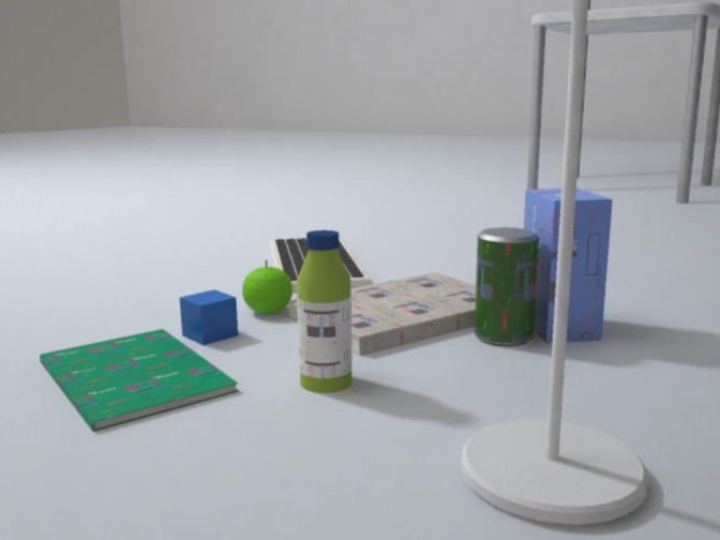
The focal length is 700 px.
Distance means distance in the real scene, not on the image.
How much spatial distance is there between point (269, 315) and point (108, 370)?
0.782 ft

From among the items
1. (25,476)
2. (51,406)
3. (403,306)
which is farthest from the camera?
(403,306)

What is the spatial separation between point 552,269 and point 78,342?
21.08 inches

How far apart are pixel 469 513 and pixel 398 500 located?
0.163 ft

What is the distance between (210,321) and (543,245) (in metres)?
0.380

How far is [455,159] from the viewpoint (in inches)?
112.44

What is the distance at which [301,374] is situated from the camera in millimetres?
667

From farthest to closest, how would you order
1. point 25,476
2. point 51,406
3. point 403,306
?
point 403,306
point 51,406
point 25,476

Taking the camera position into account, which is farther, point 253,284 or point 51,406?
point 253,284

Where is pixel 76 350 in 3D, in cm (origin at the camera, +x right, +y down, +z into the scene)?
(-30.1, 8.6, 74.6)

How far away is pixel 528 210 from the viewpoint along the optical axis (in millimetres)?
816

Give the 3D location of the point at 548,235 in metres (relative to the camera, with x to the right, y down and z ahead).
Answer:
(0.204, -0.038, 0.760)

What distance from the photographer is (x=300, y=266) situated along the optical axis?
106.4cm

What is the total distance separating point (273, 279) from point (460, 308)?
231mm

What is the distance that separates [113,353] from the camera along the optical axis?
2.425 ft

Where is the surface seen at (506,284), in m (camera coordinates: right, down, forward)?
(0.156, 0.015, 0.749)

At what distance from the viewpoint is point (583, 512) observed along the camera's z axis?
448 millimetres

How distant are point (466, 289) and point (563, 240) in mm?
450

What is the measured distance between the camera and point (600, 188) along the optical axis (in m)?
1.984

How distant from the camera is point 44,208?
1.737 m

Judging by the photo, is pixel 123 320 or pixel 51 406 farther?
pixel 123 320

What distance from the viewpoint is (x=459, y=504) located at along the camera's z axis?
1.570ft

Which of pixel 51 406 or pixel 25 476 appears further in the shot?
pixel 51 406
